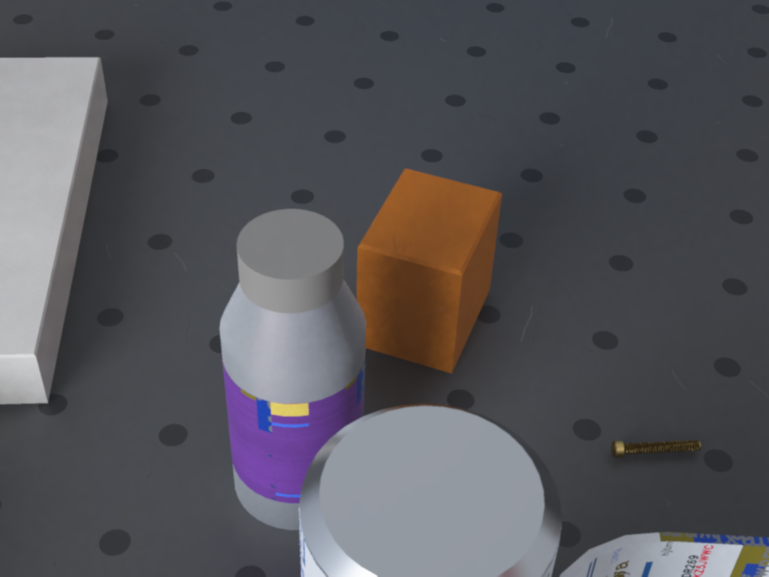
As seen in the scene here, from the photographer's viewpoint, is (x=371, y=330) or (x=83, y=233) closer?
(x=371, y=330)

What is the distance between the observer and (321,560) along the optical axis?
0.22 m

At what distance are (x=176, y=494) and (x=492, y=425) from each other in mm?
179

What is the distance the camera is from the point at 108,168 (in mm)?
518

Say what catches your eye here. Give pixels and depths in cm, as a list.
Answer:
- bottle [288, 357]: 32.8 cm

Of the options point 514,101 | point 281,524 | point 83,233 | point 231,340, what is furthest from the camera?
point 514,101

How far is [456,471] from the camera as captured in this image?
0.767ft

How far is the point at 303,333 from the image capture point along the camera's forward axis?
325 millimetres

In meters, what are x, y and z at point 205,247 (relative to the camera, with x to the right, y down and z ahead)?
(-0.075, -0.017, 0.481)

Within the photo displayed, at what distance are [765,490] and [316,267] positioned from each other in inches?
7.40

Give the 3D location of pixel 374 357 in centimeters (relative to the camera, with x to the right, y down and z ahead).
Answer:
(-0.4, 2.6, 43.9)

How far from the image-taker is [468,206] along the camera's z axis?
0.42 meters

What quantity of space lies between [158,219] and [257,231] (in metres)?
0.18

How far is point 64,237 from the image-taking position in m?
0.45

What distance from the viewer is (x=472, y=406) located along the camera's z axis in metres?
0.42

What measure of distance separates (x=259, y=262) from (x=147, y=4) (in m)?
0.35

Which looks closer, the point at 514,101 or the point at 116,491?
the point at 116,491

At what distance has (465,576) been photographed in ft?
0.71
